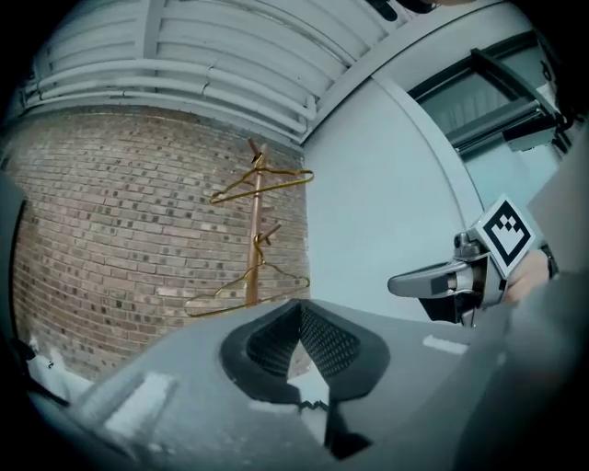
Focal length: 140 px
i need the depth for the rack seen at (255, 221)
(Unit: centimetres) 40.3 centimetres
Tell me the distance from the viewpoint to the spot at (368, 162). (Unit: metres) 0.762 metres
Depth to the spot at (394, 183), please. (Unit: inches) 24.3 inches
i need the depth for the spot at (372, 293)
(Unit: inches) 25.5 inches
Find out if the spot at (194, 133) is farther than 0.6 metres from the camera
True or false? true
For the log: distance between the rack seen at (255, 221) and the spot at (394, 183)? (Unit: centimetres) 70.8 centimetres
